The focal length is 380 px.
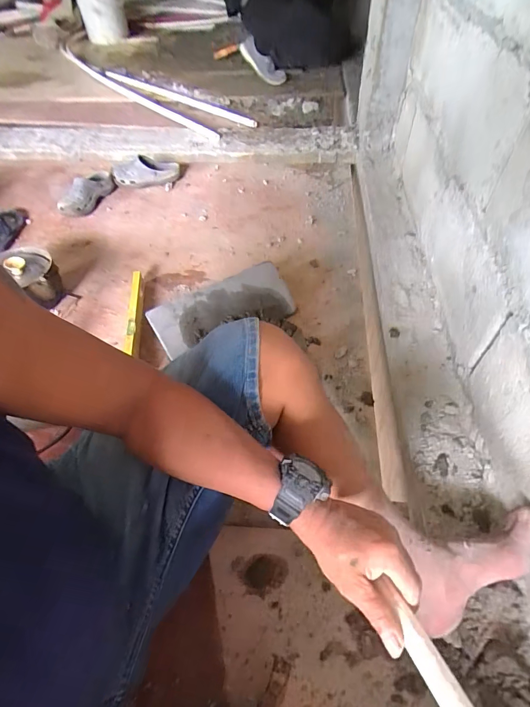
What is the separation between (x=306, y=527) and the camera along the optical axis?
361 millimetres

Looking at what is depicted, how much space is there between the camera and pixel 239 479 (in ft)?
1.196

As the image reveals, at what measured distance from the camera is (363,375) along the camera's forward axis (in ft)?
2.646

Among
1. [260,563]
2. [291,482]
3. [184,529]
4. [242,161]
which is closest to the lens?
[291,482]

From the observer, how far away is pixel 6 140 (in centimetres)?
160.4

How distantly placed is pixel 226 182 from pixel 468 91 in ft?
2.542

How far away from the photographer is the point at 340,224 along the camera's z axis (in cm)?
115.7

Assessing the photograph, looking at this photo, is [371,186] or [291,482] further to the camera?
[371,186]

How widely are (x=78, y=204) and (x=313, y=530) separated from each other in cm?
129.8

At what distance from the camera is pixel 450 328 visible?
79.1 centimetres

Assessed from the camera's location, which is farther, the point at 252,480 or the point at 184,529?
the point at 184,529

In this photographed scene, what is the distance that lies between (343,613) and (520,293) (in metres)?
0.523

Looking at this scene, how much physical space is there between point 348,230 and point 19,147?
1.453m

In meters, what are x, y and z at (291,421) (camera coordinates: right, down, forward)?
(0.032, 0.082, 0.454)

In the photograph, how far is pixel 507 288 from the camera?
0.577 meters

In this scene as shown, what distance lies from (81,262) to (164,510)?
947 millimetres

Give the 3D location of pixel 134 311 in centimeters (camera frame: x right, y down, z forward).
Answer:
(-32.4, -10.4, 94.0)

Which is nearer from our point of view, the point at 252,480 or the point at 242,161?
the point at 252,480

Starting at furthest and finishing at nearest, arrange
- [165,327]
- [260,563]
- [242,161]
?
[242,161]
[165,327]
[260,563]

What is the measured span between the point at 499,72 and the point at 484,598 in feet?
2.976

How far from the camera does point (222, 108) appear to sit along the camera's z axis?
178.6cm

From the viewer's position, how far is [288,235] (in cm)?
115.2

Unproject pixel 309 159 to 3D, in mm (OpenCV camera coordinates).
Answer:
(174, -763, 1482)
